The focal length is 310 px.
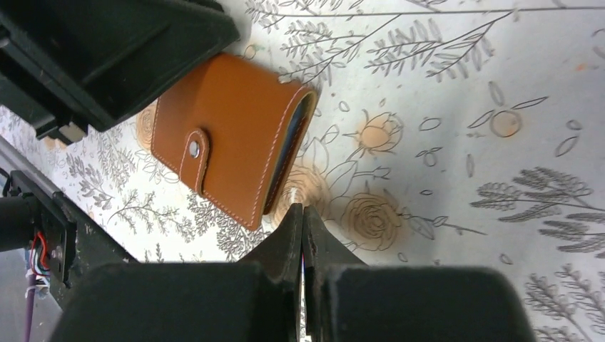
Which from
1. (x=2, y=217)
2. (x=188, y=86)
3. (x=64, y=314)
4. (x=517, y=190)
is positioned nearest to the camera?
(x=64, y=314)

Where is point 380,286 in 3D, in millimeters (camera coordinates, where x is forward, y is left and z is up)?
(32, -8, -12)

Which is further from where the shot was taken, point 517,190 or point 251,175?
point 251,175

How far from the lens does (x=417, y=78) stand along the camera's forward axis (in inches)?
4.87

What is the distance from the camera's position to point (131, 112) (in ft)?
0.490

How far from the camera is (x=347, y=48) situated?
14.1 cm

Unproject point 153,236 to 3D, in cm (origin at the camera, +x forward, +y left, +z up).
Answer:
(23.9, 11.8, -4.8)

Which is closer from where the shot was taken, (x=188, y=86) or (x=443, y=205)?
(x=443, y=205)

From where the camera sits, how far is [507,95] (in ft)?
0.351

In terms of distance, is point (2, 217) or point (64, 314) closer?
point (64, 314)

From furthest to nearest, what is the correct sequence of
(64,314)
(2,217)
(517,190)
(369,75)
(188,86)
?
(2,217) > (188,86) > (369,75) > (517,190) > (64,314)

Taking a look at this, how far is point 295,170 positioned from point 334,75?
51 millimetres

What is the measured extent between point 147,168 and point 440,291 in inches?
9.86

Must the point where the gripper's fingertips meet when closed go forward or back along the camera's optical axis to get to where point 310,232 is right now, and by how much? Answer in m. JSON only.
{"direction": "back", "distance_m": 0.045}

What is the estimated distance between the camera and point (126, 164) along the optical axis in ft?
0.847

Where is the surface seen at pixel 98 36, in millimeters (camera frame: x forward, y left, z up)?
(132, 89, 60)

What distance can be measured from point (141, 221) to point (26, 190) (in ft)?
0.830

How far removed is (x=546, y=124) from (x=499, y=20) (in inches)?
1.57

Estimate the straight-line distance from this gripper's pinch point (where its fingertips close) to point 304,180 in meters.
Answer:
0.017

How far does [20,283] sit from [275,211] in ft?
1.637

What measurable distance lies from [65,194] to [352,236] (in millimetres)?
358

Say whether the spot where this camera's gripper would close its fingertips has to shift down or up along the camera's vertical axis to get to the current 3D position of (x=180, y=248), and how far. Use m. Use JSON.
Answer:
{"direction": "down", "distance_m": 0.035}

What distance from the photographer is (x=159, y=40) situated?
0.476 feet

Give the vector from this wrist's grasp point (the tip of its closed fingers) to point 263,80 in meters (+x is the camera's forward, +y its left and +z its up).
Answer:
(0.000, 0.019, 0.064)

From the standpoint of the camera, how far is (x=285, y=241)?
0.095m

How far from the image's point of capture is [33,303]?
400 mm

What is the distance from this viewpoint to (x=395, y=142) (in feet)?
0.427
